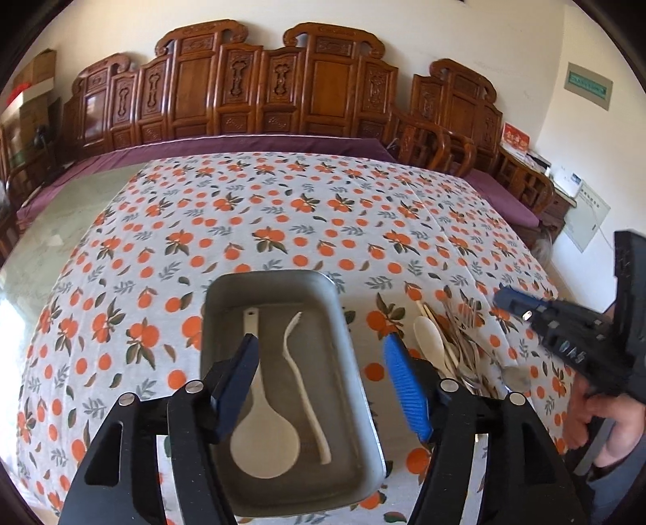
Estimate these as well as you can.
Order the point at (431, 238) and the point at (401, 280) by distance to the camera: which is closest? The point at (401, 280).
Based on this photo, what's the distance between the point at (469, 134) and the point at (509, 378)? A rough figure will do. 1518 mm.
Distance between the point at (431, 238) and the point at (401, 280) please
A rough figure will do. 142 mm.
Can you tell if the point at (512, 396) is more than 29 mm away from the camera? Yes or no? Yes.
